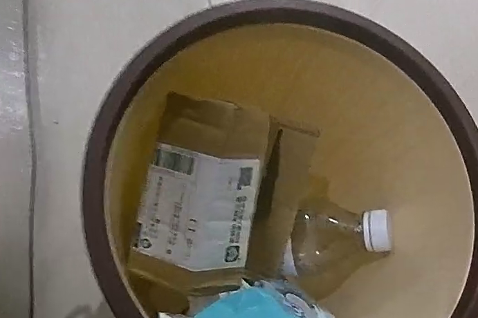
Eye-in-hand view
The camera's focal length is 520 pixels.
Question: How much is the width of the white shipping label at (196, 212), in cm? Number only.
Answer: 7.4

Question: What's the distance from my viewpoint to the bin at (399, 144), in cm? Number only.
Answer: 34.1

Question: Estimate depth: the white shipping label at (196, 212). In cm, please. Number only.
Answer: 32.8

Question: Which of the white cap at (376, 222) and the light-blue plastic wrapper at (272, 315) is at the front, depth-wise?
Answer: light-blue plastic wrapper

